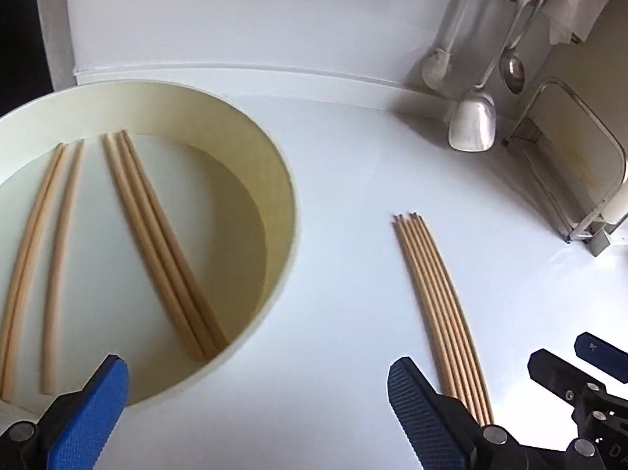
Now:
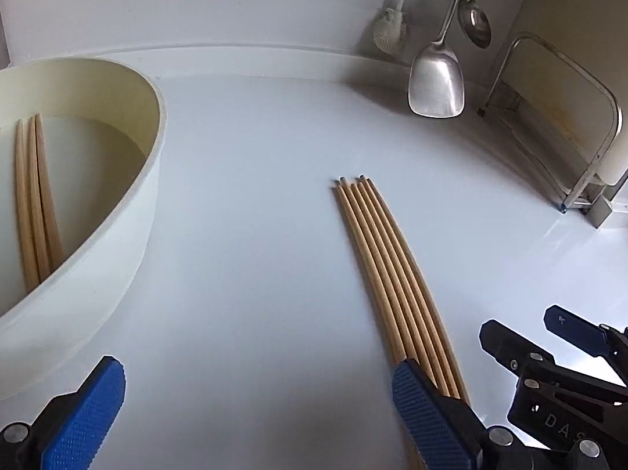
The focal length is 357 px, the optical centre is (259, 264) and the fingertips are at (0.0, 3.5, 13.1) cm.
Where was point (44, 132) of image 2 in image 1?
[137, 149]
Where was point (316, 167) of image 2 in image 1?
[378, 203]
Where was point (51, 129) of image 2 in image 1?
[143, 147]
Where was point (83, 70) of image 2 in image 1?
[176, 96]
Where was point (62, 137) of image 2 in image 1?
[157, 156]
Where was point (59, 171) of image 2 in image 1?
[166, 191]
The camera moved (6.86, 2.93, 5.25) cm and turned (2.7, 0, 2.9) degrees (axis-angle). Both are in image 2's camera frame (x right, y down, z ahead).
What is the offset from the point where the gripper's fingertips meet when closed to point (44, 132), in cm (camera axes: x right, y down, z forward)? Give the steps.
In image 1: (137, 149)
Lens distortion: too large to triangulate
Estimated depth ≈ 25.2 cm
Right of the camera ≈ -18.5 cm
Down from the camera ≈ -11.4 cm
From the fingertips = (right, down, depth) − fingertips = (-18.5, -11.4, 25.2) − (0.0, 3.5, 13.1) = (-18.5, -14.9, 12.1) cm
Between the fingers? no
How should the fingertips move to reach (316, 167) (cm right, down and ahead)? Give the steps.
In image 1: (378, 203)
Lens distortion: too large to triangulate
Estimated depth ≈ 29.3 cm
Right of the camera ≈ 4.9 cm
Down from the camera ≈ -8.2 cm
From the fingertips = (right, down, depth) − fingertips = (4.9, -8.2, 29.3) − (0.0, 3.5, 13.1) = (4.9, -11.7, 16.2) cm
Between the fingers? no
